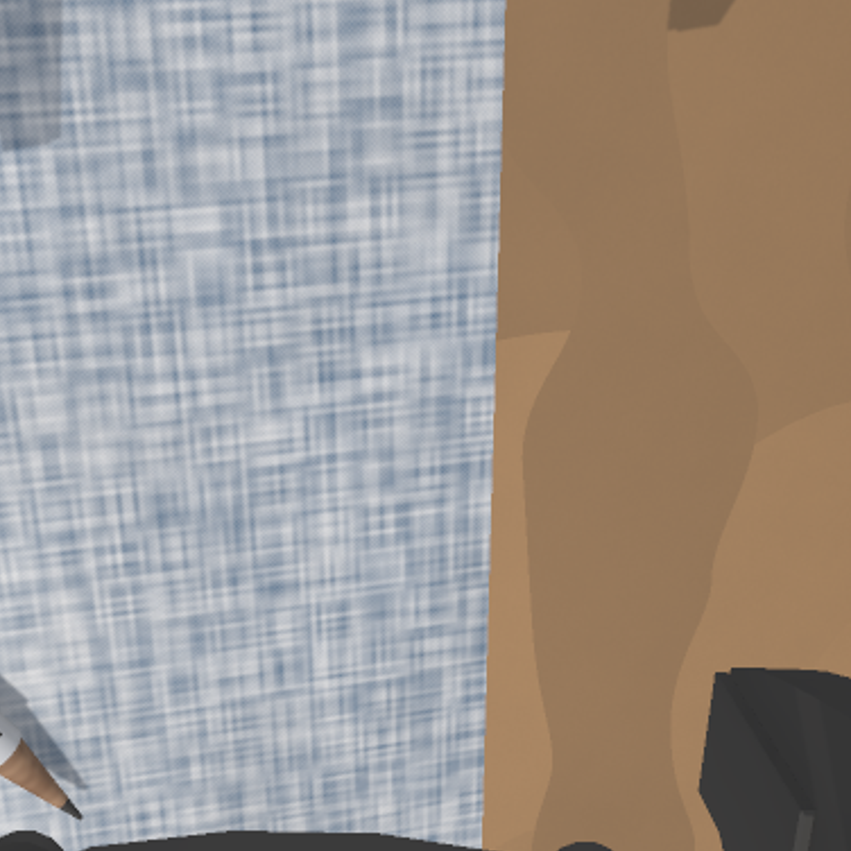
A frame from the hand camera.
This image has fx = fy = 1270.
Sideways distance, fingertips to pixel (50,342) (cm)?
4.1 centimetres to the left
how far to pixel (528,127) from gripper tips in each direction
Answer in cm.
3.4 centimetres to the right, 5.5 centimetres up, 9.0 centimetres forward
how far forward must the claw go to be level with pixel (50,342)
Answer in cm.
7.5 centimetres
